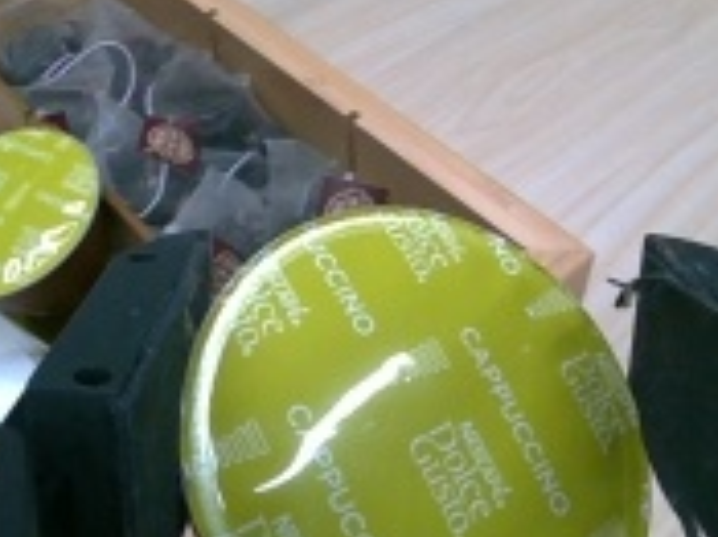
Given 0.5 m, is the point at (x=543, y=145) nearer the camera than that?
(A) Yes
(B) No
A
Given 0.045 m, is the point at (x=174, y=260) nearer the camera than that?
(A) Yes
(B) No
B
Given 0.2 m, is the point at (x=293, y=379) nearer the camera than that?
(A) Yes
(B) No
A
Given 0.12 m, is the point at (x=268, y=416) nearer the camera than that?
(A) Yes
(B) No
A
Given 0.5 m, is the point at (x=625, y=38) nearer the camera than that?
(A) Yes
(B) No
A
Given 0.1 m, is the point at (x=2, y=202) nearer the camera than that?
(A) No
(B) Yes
A
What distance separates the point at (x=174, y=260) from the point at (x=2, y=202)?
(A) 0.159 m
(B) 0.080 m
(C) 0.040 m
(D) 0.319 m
A
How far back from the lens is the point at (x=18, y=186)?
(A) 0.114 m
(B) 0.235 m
B
